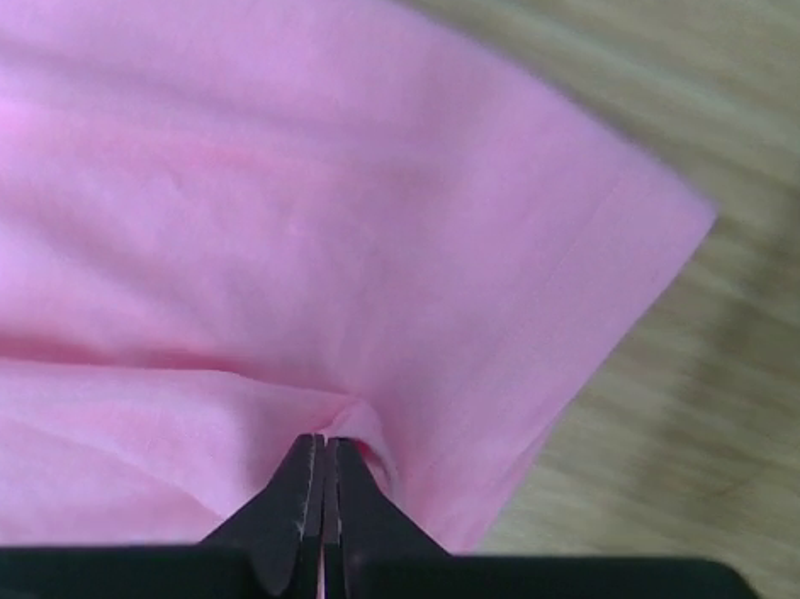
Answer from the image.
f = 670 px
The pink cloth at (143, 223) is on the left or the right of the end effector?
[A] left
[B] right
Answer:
[A]
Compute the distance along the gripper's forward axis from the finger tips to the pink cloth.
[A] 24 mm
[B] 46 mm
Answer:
[B]
